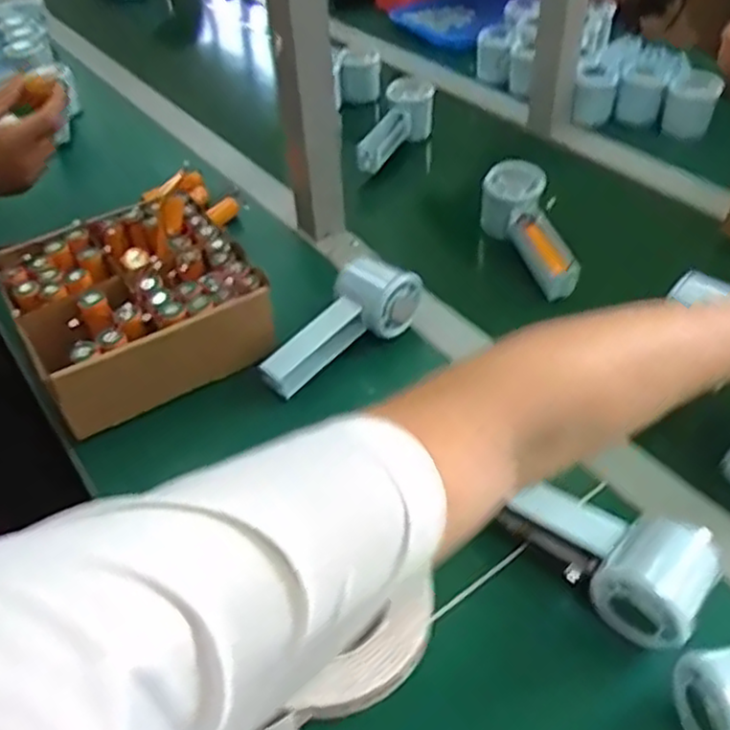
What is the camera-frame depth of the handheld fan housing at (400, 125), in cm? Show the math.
Edge pixels: (423, 79), (374, 175)
True size across the line of sight ≈ 12.9 cm
Size in the image = √((423 − 374)² + (175 − 79)²) = 108 px
Focal length ≈ 710 px
Depth = focal length × true size / size in the image = 710 × 12.9 / 108 = 84.8 cm
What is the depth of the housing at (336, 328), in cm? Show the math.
Edge pixels: (398, 268), (285, 400)
True size across the line of sight ≈ 15.0 cm
Size in the image = √((398 − 285)² + (400 − 268)²) = 174 px
Depth = focal length × true size / size in the image = 710 × 15.0 / 174 = 61.2 cm
